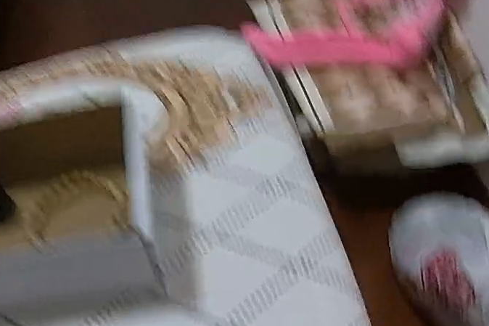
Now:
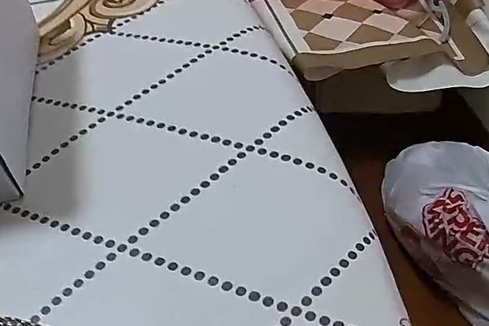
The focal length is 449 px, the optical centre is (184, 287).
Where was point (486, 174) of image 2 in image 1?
[478, 234]
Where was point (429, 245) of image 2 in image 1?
[425, 295]
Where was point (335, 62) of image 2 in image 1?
[355, 141]
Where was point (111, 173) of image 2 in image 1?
[215, 276]
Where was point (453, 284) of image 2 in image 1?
out of view
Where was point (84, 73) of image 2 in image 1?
[188, 197]
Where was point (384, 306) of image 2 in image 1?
out of view
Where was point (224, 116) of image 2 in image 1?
[282, 240]
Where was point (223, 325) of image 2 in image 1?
out of view
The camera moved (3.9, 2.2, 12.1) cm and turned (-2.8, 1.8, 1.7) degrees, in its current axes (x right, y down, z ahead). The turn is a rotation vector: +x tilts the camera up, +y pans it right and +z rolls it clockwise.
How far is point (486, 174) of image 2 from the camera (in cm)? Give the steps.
Same point in image 1: (478, 234)
Lens distortion: too large to triangulate
Depth by eye ≈ 49.3 cm
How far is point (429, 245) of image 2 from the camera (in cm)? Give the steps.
Same point in image 1: (425, 295)
Lens distortion: too large to triangulate
Depth by eye ≈ 49.8 cm
